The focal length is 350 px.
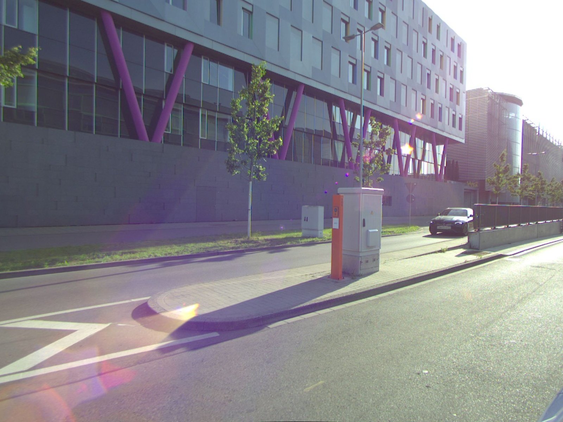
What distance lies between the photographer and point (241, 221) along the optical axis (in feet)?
84.0

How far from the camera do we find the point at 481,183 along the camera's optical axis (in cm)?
6497

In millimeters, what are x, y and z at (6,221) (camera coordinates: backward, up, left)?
(-17455, -492, 13154)

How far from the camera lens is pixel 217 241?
46.0ft

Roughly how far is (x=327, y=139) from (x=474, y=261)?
2947cm

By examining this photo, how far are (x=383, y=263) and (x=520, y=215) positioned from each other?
13.1 meters

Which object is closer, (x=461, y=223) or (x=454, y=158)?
(x=461, y=223)

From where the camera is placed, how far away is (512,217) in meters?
16.2

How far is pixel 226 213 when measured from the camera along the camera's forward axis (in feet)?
84.5

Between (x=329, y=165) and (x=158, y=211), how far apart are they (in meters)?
18.7

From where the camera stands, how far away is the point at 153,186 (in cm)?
2216

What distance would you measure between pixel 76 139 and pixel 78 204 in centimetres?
334

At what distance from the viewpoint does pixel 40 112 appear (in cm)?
1911

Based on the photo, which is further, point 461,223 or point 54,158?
point 54,158

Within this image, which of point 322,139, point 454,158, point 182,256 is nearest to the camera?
point 182,256

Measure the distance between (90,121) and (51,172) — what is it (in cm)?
374

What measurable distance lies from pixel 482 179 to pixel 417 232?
5580 centimetres

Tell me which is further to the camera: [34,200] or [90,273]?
[34,200]

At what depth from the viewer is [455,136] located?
53.7 meters

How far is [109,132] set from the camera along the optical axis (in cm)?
2132

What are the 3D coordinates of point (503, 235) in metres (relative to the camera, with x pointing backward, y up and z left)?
(-14.47, -0.99, -9.50)

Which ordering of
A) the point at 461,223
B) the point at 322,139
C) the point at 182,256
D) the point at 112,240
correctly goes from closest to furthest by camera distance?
the point at 182,256, the point at 112,240, the point at 461,223, the point at 322,139

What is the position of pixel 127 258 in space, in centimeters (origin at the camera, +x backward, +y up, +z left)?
(-936, -120, 401)
